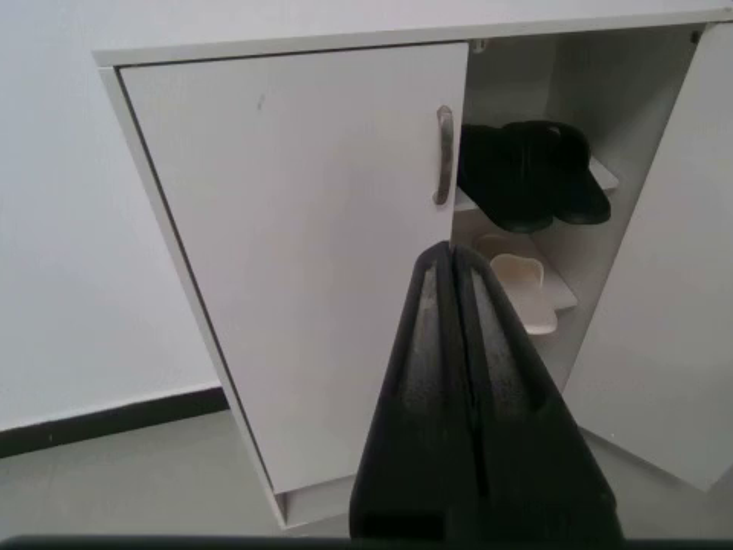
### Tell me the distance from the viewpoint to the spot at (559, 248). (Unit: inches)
I'd estimate 27.5 in.

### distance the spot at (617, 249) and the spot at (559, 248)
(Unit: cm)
roughly 14.3 cm

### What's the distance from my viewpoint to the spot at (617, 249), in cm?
The camera is 55.6 cm from the spot at (617, 249).

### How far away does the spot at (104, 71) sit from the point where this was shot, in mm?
Estimated at 303 mm.

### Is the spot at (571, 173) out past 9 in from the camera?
yes

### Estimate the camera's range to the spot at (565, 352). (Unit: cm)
I'd estimate 71.7 cm.

